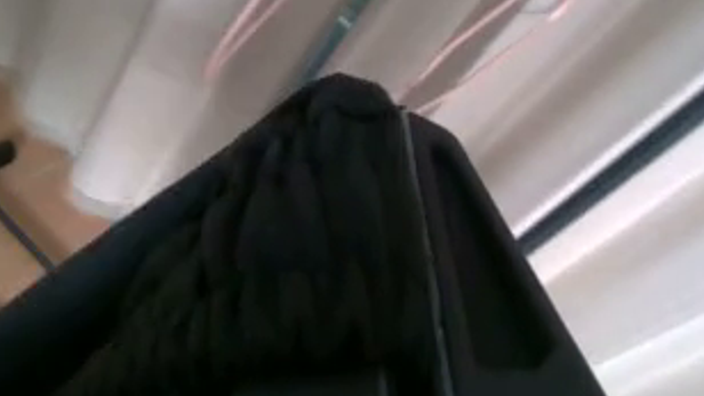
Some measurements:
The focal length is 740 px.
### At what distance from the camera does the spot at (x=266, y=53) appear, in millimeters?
About 1091 millimeters

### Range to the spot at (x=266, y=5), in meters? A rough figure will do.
About 1.10 meters

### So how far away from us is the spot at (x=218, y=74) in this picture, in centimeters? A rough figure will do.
About 123 centimeters

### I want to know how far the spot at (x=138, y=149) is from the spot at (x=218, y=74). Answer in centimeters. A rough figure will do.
About 27 centimeters

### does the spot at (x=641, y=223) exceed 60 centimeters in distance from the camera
Yes

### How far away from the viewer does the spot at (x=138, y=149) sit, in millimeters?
About 1390 millimeters

